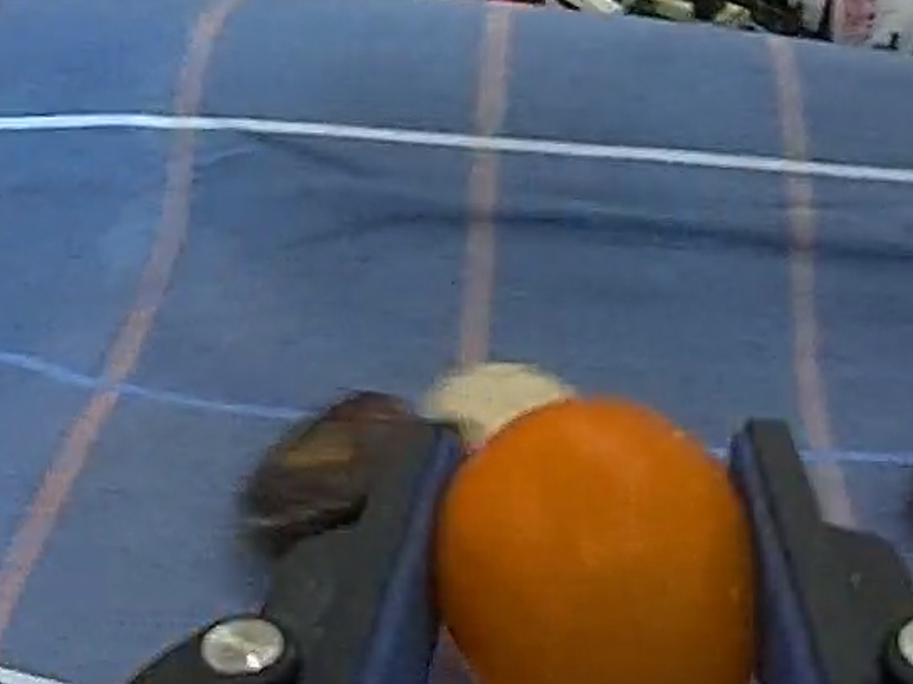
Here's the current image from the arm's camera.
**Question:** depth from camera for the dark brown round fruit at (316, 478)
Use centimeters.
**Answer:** 19.4 centimetres

